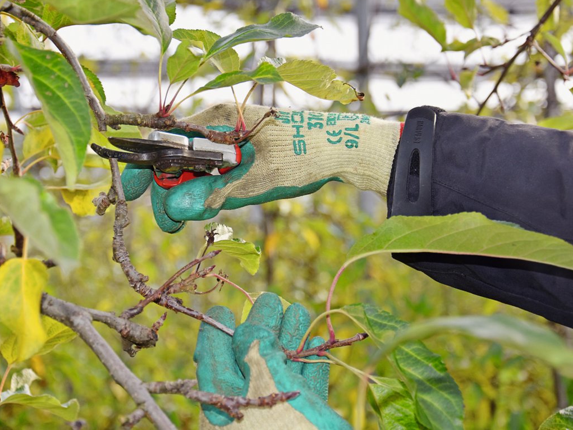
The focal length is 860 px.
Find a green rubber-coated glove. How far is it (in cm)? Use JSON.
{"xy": [275, 162], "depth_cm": 75.3}
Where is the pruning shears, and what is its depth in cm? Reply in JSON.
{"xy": [174, 156], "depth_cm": 63.8}
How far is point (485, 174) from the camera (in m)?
0.666
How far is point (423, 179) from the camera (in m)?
0.689
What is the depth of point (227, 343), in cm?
59.3
